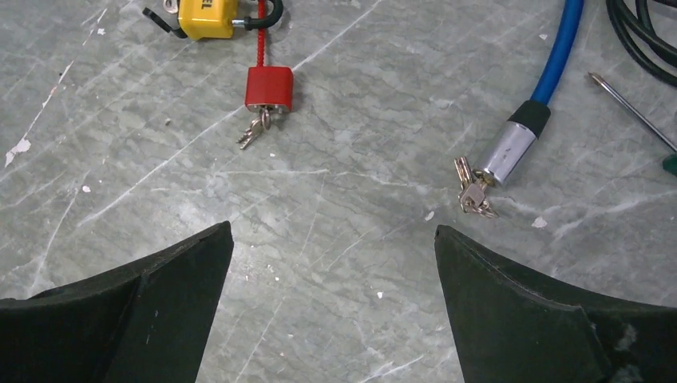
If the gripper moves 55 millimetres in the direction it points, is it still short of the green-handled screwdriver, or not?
yep
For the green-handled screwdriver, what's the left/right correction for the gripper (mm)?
right 206 millimetres
